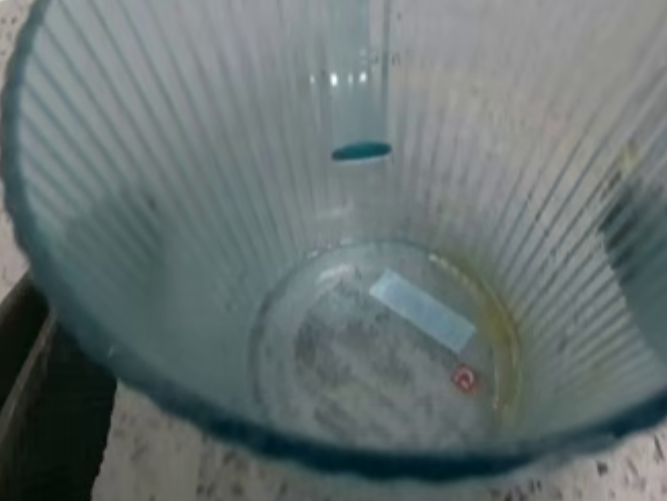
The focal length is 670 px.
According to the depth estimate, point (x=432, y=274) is 16.4 centimetres from the camera.
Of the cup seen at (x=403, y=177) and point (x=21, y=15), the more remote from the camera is point (x=21, y=15).
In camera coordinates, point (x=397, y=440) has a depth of 14.8 centimetres.
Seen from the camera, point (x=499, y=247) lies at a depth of 15.3 centimetres.
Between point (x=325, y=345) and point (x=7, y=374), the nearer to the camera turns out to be point (x=7, y=374).
